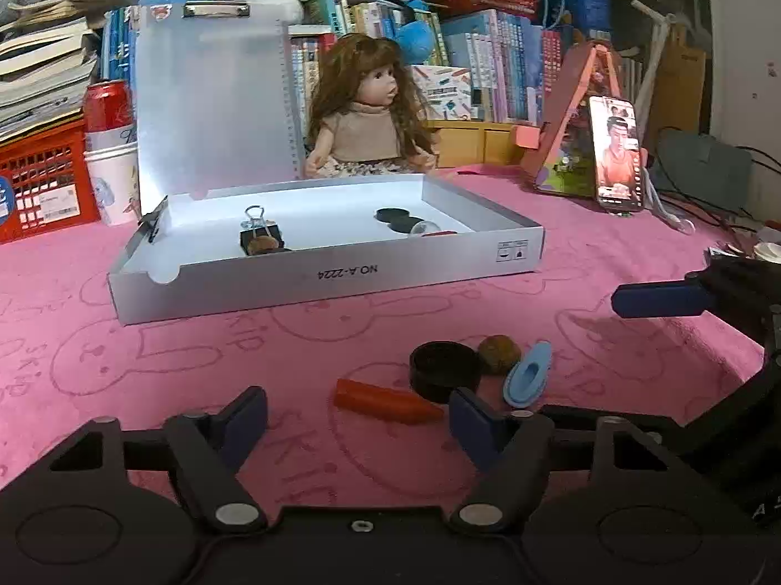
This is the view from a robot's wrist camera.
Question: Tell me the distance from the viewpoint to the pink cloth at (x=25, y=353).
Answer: approximately 19.8 centimetres

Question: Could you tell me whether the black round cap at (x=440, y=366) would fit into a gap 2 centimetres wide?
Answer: no

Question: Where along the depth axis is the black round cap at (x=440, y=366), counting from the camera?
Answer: approximately 18.2 centimetres

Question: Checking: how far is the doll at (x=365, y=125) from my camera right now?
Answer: approximately 54.1 centimetres

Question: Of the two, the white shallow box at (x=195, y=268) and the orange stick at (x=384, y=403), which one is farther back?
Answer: the white shallow box

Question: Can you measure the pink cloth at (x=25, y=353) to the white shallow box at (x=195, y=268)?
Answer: approximately 13.2 centimetres

